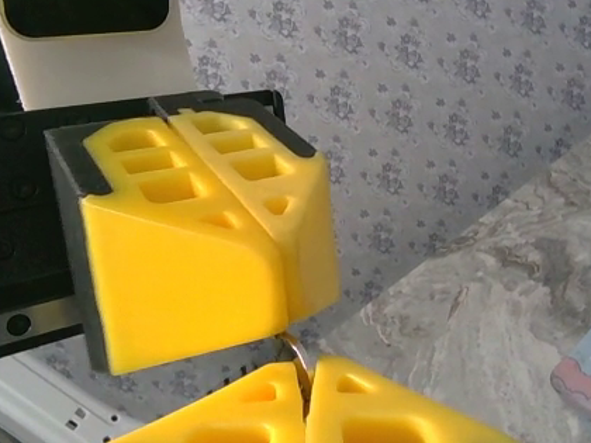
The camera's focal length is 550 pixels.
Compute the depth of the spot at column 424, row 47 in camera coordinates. 0.704 m.
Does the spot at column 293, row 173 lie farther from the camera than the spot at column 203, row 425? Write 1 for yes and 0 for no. 1
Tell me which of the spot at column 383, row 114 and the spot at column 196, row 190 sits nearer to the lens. The spot at column 196, row 190.
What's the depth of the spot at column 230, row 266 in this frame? 0.080 m.
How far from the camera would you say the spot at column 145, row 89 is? 0.138 m.
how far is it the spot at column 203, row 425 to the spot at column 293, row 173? 0.043 m.
